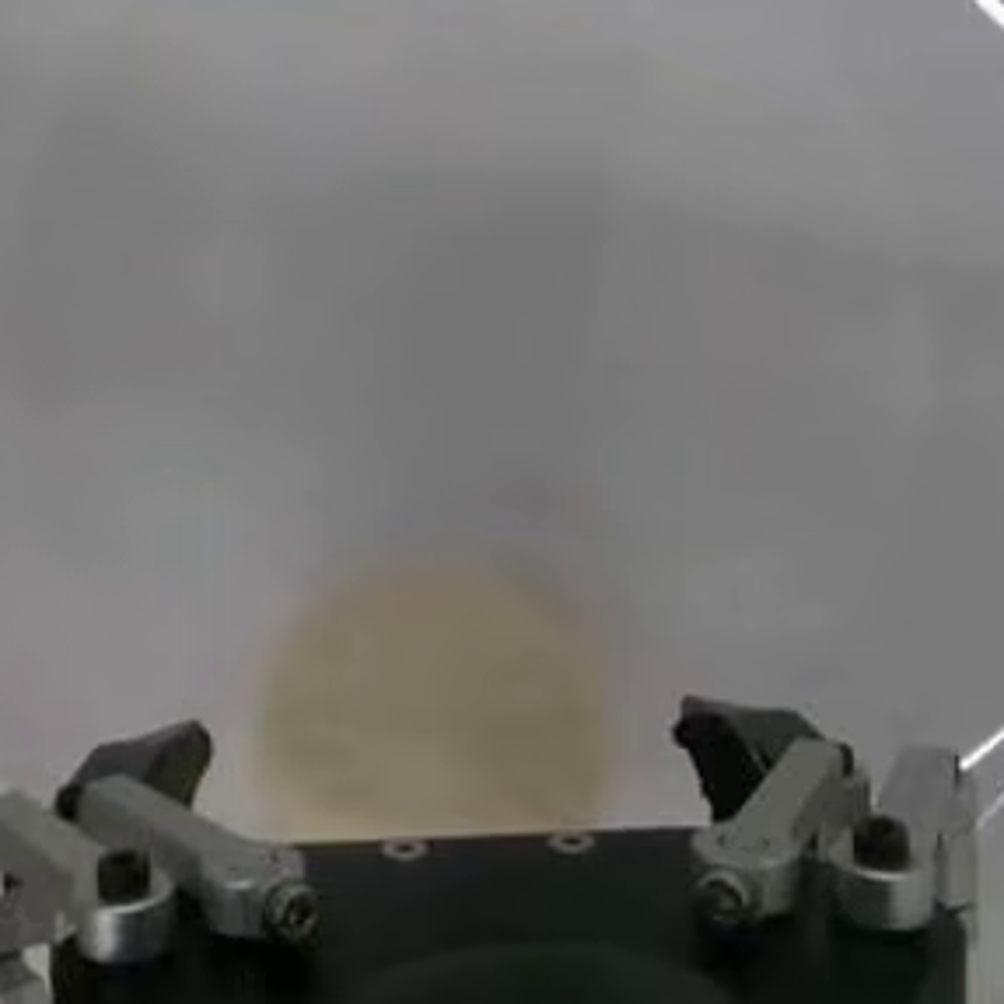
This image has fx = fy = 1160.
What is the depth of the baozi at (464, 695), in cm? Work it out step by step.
True size ≈ 8.1 cm
Edges: (260, 705), (599, 690)
Apparent size = √((599 - 260)² + (705 - 690)²) = 339 px
Depth = focal length × true size / apparent size = 1160 × 8.1 / 339 = 27.7 cm
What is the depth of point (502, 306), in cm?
27.9
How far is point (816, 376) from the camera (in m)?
0.284
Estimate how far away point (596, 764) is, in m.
0.276
